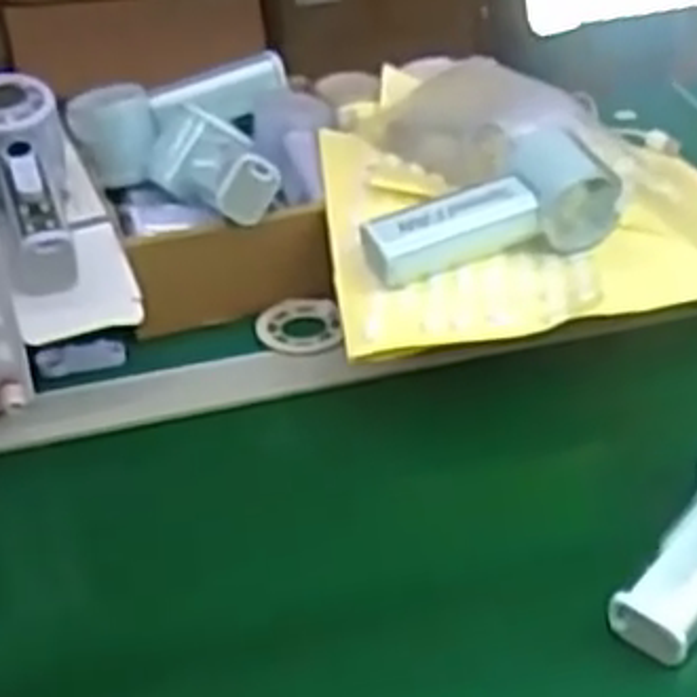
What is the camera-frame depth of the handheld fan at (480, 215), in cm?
75.8
